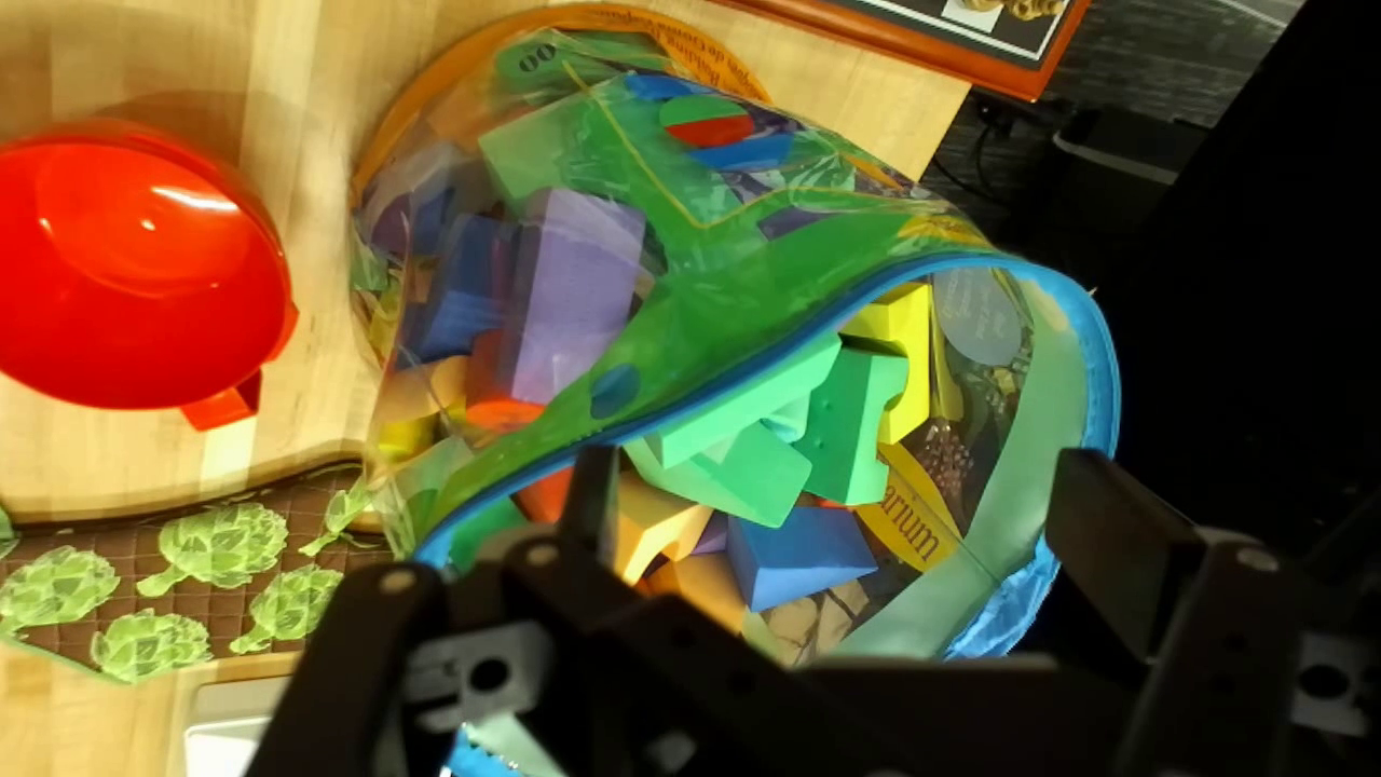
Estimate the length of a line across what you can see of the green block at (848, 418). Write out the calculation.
True size: about 7.8 cm
Edges: (833, 499), (861, 351)
Size in pixels = sqrt((861 - 833)^2 + (499 - 351)^2) = 151 px
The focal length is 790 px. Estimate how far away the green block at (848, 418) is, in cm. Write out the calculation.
Depth = focal length * true size / size in pixels = 790 * 7.8 / 151 = 40.8 cm
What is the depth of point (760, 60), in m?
0.48
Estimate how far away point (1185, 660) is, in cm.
8.7
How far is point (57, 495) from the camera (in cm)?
50.2
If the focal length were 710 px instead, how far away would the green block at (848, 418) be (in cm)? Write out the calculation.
Depth = focal length * true size / size in pixels = 710 * 7.8 / 151 = 36.7 cm
